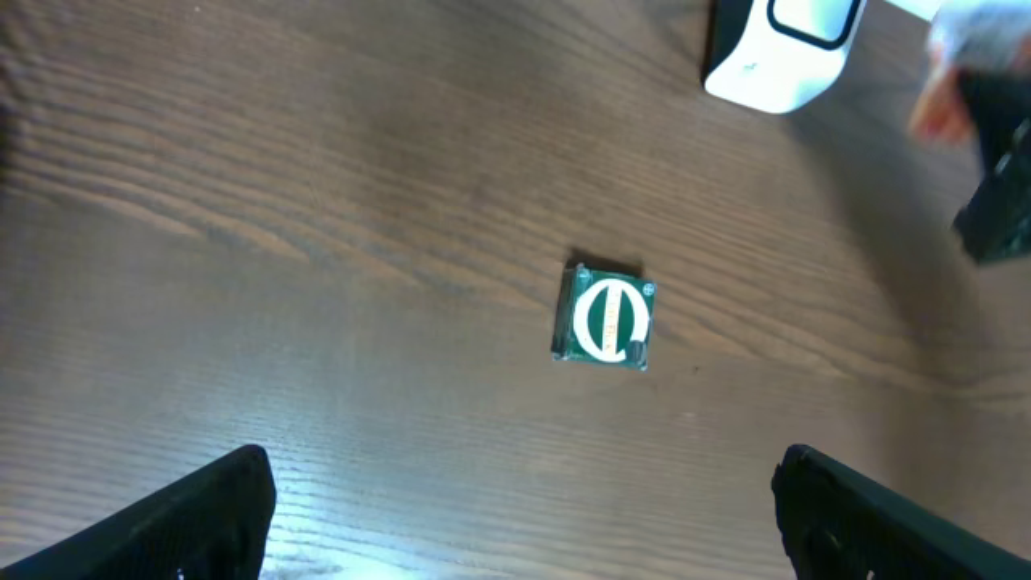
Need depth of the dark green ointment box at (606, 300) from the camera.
Somewhere near 14.2 in.

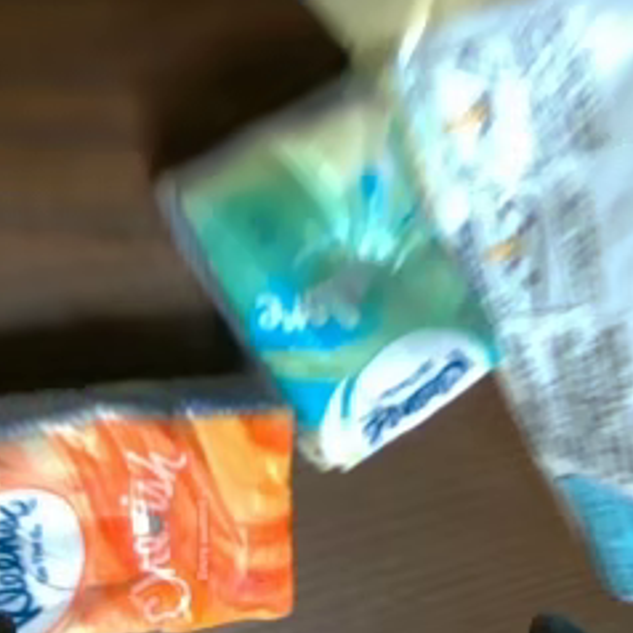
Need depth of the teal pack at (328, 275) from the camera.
Somewhere near 6.9 in.

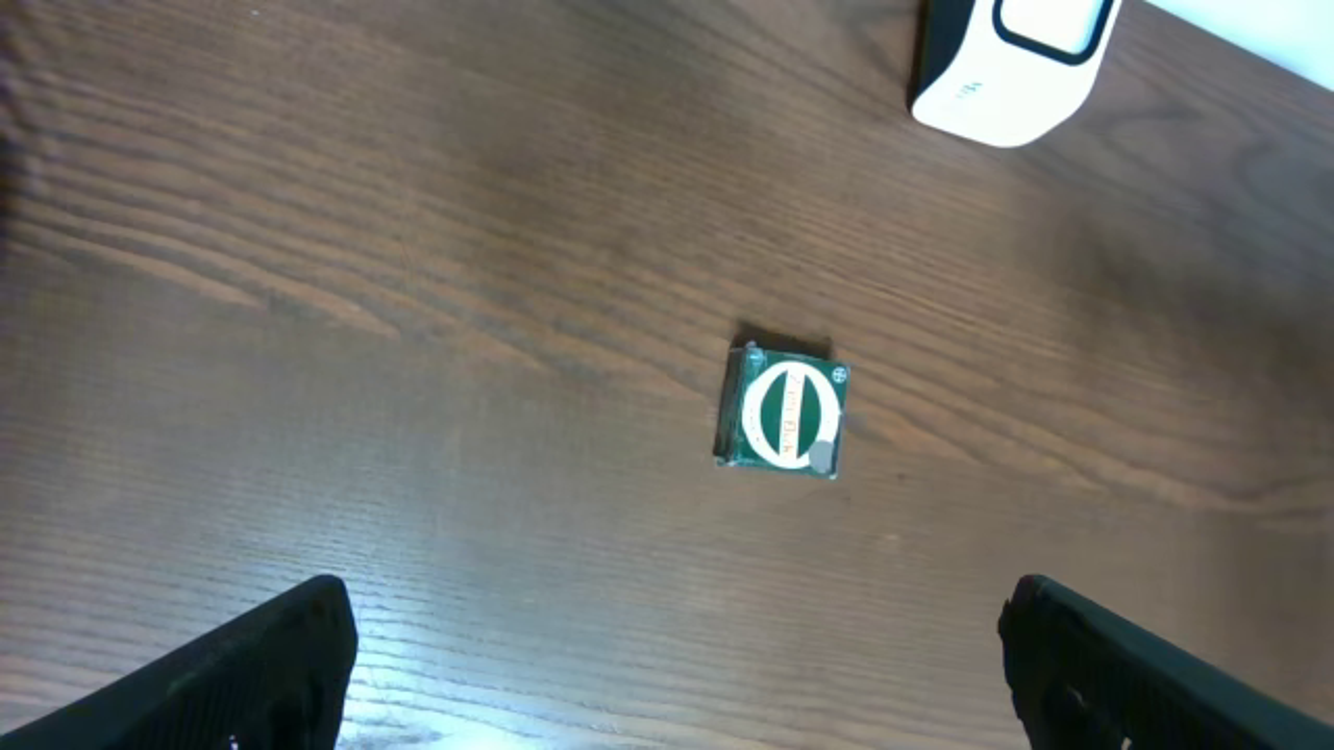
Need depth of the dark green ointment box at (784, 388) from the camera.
Somewhere near 14.2 in.

